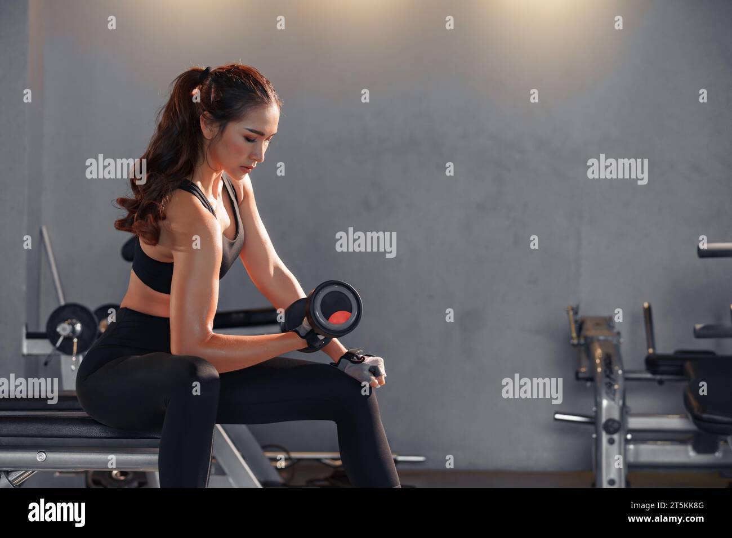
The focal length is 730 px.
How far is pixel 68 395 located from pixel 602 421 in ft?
5.84

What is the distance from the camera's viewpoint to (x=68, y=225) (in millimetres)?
3551

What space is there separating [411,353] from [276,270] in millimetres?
1800

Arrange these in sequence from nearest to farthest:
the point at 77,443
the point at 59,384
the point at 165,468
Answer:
1. the point at 165,468
2. the point at 77,443
3. the point at 59,384

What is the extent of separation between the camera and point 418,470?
3.46 m

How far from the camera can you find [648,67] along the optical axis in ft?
11.2

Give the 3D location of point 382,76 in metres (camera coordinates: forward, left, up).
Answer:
(3.50, -0.08, 0.92)

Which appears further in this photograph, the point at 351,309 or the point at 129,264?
the point at 129,264

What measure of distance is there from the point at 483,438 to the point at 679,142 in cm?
166

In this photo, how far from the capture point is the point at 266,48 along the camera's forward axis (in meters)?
3.51

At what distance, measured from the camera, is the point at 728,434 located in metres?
2.12

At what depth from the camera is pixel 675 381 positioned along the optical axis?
3.09 metres

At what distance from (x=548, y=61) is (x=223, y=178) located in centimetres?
223

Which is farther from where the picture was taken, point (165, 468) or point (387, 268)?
point (387, 268)

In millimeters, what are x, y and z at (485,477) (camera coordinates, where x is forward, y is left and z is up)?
(3387, -552, -963)

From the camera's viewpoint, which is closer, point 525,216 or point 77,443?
point 77,443

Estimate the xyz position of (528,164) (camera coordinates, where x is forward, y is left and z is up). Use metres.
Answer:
(3.47, -0.77, 0.49)

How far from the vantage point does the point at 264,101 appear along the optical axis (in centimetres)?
156

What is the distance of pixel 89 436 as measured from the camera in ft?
5.35

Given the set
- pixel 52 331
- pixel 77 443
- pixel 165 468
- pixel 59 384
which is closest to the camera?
pixel 165 468

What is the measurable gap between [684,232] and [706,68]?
76 cm

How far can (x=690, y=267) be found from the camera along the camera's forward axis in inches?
134

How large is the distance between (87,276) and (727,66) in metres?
3.17
